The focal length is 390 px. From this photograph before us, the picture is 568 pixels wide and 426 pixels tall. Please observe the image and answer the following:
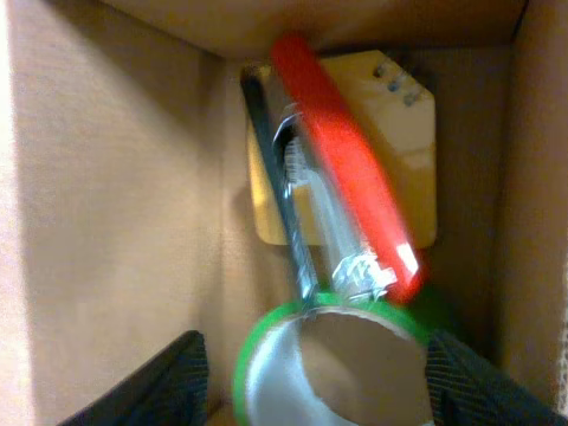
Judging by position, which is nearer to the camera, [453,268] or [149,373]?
[149,373]

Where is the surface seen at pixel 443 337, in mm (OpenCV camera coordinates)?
(36, 28, 83)

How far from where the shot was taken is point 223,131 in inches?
7.40

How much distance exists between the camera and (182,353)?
0.082 meters

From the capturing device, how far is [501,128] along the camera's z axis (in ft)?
0.466

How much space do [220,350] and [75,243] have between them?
98 mm

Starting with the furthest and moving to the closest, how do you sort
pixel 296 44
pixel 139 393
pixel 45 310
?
pixel 296 44 → pixel 45 310 → pixel 139 393

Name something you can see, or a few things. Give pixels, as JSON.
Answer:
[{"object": "green tape roll", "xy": [243, 367]}]

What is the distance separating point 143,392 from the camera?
67 mm

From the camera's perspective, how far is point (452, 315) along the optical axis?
0.493 feet

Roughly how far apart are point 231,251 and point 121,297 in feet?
0.218

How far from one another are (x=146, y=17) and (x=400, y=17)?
0.286 feet

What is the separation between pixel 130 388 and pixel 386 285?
0.263 feet

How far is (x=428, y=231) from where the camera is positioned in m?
0.147

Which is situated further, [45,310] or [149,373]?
[45,310]

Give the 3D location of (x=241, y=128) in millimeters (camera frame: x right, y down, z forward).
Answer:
(-20, -41, 189)

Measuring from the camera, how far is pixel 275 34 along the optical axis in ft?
0.485

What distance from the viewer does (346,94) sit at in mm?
151
